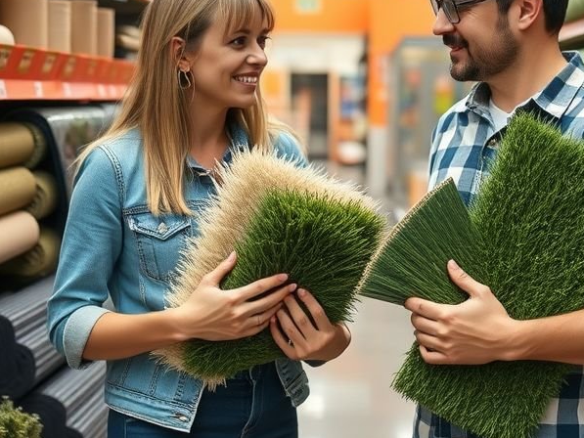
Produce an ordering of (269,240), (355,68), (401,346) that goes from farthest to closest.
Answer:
1. (355,68)
2. (401,346)
3. (269,240)

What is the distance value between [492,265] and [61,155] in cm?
194

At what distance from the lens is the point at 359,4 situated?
688 inches

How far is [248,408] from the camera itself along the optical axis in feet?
5.64

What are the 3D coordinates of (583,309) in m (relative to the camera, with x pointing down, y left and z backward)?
(0.13, -0.41, -1.36)

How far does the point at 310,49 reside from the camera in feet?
68.7

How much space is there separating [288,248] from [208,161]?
1.55 ft

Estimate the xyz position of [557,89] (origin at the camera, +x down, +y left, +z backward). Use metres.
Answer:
(-0.21, -0.43, -1.53)

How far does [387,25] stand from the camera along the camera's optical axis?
1530cm

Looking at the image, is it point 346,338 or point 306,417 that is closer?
point 346,338

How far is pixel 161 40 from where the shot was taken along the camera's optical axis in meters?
1.76

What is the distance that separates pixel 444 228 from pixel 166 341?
50cm

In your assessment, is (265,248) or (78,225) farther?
(78,225)

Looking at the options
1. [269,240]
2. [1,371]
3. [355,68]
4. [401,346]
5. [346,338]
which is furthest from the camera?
[355,68]

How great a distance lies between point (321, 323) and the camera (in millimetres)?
1494

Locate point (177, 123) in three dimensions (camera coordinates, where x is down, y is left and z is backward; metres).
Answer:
(-0.17, 0.21, -1.77)

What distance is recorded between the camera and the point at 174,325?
1534mm

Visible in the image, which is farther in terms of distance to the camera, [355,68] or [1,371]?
[355,68]

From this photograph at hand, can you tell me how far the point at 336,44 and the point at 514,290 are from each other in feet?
66.5

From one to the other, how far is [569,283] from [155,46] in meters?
0.87

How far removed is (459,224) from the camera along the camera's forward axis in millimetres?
1372

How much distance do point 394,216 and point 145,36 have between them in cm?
1064

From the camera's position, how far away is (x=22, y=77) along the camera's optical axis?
2.75 m
